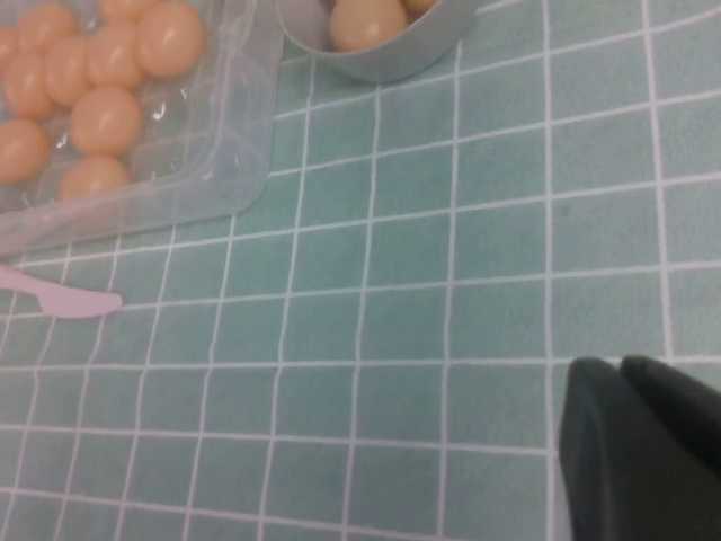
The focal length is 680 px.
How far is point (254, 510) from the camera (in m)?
0.35
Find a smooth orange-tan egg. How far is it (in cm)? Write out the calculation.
Position in the image: (24, 140)
Endpoints: (25, 120), (25, 180)
Size in the image = 180 − 120 = 60 px
True size ≈ 4.4 cm
Depth = focal length × true size / size in the image = 680 × 4.4 / 60 = 49.9 cm
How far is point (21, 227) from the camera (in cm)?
44.3
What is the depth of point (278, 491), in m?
0.35
